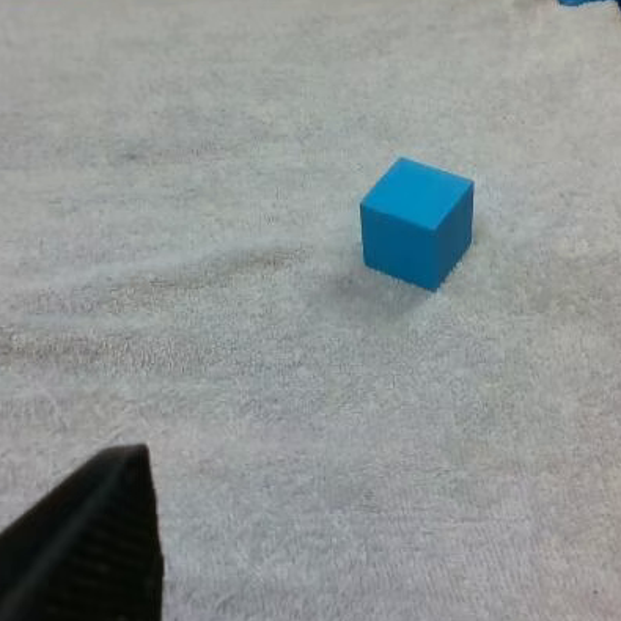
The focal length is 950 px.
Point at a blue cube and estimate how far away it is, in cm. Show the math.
Position in the image: (417, 222)
Edge pixels: (396, 277), (435, 167)
Size in the image = √((435 − 396)² + (277 − 167)²) = 117 px
Physical size ≈ 5.4 cm
Depth = focal length × physical size ÷ size in the image = 950 × 5.4 ÷ 117 = 43.8 cm
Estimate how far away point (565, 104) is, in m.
0.54
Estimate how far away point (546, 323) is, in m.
0.42
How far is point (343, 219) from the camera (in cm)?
47.8
